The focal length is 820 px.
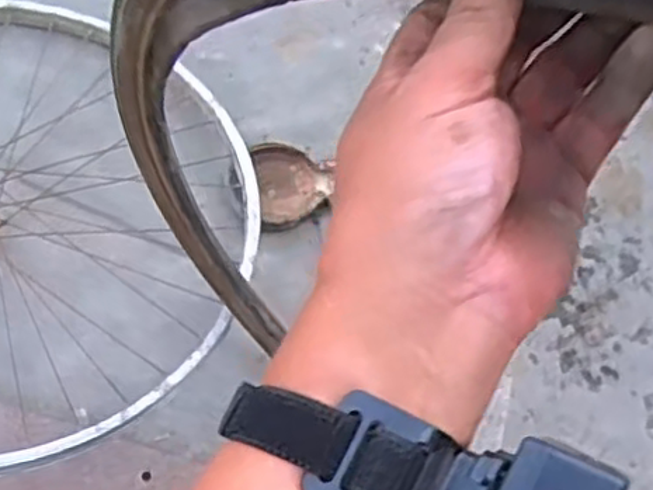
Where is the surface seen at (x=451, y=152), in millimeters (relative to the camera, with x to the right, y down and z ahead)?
(35, -25, 258)

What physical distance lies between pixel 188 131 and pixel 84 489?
41.7 cm

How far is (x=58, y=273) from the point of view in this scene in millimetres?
832

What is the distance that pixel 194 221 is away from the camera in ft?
2.23

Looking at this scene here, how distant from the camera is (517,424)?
0.87m

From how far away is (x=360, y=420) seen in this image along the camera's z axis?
0.24 metres

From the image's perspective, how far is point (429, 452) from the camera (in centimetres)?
24.1

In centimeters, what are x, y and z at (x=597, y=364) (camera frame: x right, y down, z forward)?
(27.8, 13.1, 91.3)

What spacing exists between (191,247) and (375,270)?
46.2 cm

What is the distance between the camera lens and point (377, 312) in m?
0.26

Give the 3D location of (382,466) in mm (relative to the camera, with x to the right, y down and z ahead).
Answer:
(16, 64, 235)

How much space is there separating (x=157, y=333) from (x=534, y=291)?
0.64 meters

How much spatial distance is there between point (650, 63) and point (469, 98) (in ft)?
0.21

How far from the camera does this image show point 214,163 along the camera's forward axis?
2.978ft

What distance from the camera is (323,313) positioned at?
0.862ft

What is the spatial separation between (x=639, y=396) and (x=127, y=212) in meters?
0.57

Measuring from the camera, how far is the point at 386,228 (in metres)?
0.26
